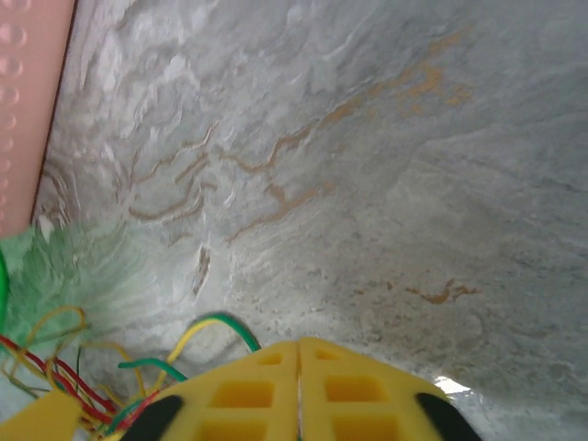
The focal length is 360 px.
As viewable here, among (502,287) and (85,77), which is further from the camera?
(85,77)

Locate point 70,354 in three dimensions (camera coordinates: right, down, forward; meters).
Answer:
(-0.159, 0.094, 0.251)

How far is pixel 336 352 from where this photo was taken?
0.082 meters

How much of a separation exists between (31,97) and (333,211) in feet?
0.515

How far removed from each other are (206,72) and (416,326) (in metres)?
0.098

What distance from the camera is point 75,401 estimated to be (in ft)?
0.523

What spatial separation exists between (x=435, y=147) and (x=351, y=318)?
0.052 m

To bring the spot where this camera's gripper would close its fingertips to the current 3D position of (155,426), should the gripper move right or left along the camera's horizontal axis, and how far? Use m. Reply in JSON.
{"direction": "left", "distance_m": 0.023}

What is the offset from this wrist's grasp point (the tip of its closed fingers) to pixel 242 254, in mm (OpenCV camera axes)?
(-19, -24, 30)

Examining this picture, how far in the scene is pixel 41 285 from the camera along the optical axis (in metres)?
0.254

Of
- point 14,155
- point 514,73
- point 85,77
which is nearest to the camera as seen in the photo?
point 514,73

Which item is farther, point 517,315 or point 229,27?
point 229,27

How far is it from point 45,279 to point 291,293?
0.219 meters

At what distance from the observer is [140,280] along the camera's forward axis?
0.169 metres

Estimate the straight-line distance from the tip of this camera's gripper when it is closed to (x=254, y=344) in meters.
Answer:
0.040

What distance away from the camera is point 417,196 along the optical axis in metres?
0.083

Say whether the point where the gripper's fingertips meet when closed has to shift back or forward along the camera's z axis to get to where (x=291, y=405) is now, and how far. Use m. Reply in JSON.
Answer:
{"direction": "back", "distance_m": 0.032}

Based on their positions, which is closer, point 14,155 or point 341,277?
point 341,277

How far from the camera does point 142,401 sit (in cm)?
19.5

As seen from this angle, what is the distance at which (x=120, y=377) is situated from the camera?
0.684ft

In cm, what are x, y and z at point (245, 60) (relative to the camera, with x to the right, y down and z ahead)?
(-1.4, -4.7, 10.4)

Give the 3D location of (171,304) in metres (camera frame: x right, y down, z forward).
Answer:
(-0.054, 0.037, 0.157)

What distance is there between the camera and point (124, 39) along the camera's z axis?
0.135 metres

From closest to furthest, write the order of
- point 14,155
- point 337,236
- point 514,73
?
point 514,73, point 337,236, point 14,155

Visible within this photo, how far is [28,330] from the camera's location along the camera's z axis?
0.298m

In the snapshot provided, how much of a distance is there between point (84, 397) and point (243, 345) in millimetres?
178

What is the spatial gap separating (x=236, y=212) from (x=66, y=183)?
0.128 m
